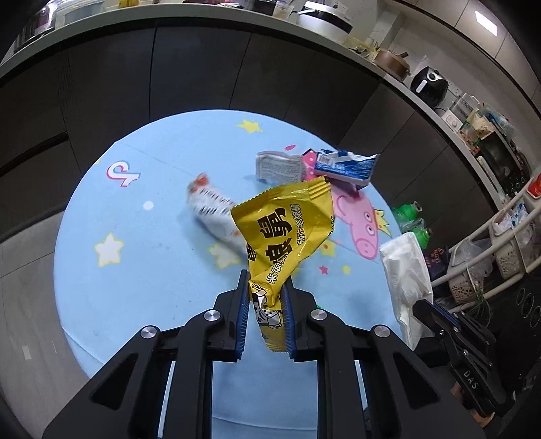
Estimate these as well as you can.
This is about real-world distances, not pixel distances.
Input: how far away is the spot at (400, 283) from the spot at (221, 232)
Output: Around 17.6 centimetres, point to point.
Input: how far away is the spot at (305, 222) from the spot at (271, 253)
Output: Around 2.5 centimetres, point to point.
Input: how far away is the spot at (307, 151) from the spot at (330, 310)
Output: Around 29.9 centimetres, point to point.
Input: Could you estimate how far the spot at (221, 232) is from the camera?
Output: I'd say 21.4 centimetres.
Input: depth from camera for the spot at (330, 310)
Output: Its depth is about 23.0 centimetres.
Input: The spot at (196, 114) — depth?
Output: 34.7 centimetres from the camera.
